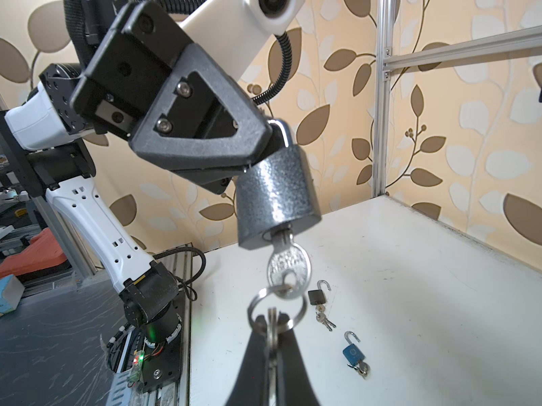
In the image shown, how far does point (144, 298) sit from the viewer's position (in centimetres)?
38.4

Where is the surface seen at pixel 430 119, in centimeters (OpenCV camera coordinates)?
(45.6, -22.5, 64.1)

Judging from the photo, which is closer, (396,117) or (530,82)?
(530,82)

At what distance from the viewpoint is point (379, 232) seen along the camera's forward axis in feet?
2.177

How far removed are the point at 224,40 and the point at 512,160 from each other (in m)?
0.651

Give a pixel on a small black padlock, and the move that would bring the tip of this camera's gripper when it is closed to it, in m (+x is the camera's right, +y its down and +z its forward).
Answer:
(318, 293), offset (0.104, 0.134, 0.398)

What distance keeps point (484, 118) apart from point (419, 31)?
29.1 cm

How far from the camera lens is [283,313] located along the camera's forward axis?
0.092m

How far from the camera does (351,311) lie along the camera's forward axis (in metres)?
0.457

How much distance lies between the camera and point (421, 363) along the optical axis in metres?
0.361

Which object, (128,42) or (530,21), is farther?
(530,21)

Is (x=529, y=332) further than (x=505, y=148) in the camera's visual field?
No

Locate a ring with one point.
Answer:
(276, 309)

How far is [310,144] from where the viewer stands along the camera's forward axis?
30.30 inches

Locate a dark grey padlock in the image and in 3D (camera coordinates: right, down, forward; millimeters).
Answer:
(274, 196), at (1, -2, 81)

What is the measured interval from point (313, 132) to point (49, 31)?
27.21 inches

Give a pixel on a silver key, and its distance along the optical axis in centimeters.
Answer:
[289, 267], 7.8 centimeters

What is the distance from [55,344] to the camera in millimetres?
498

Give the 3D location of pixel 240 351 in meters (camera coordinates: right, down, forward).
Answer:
(-0.057, 0.255, 0.426)

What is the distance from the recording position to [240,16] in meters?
0.143

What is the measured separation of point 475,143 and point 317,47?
484 millimetres
